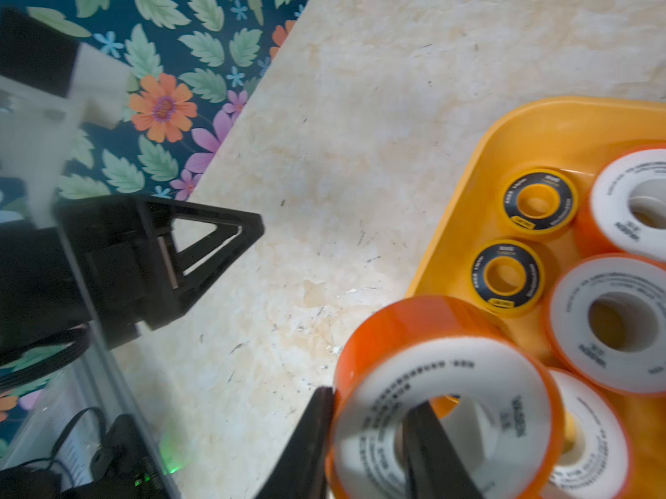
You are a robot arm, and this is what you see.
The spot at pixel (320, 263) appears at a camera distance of 31.9 centimeters.
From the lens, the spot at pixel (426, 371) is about 7.3 centimeters away.
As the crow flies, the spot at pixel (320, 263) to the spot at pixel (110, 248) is 20.2 centimeters.
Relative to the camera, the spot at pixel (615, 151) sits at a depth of 18.0 centimeters.
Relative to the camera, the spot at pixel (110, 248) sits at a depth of 13.9 centimeters.
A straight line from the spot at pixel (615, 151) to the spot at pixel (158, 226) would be 29.7 centimeters long.
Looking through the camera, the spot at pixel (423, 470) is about 6.2 centimeters away.
